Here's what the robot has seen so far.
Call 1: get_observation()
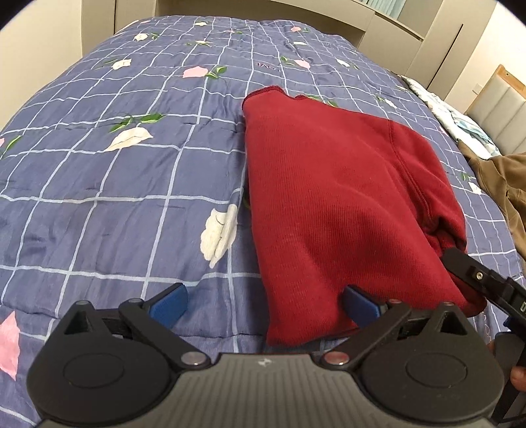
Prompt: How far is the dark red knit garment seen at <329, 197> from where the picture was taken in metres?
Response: It's roughly 0.153 m from the lens.

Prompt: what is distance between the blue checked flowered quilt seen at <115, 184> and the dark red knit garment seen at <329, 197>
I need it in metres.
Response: 0.179 m

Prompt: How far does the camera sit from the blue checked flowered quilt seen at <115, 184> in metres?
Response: I'd estimate 0.187 m.

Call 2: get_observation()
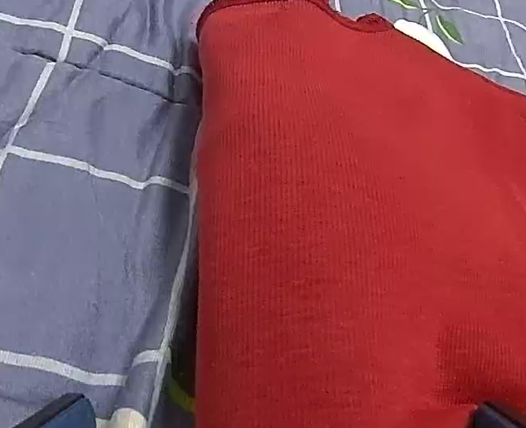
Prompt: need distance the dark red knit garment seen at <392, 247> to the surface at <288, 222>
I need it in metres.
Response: Roughly 0.029 m.

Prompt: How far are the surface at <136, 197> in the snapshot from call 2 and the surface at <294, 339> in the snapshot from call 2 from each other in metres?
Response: They're about 0.080 m apart.

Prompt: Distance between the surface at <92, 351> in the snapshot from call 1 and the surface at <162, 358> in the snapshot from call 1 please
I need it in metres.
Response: Around 0.022 m.

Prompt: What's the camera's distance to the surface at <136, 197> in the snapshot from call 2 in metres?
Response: I'd say 0.197 m.

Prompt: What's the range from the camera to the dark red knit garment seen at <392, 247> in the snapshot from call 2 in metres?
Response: Its depth is about 0.162 m.

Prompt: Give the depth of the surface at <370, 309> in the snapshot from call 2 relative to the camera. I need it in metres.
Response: That's 0.149 m.

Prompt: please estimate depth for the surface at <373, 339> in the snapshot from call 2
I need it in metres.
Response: The surface at <373, 339> in the snapshot from call 2 sits about 0.145 m away.

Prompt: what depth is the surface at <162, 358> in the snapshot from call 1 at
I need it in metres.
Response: Depth: 0.057 m.

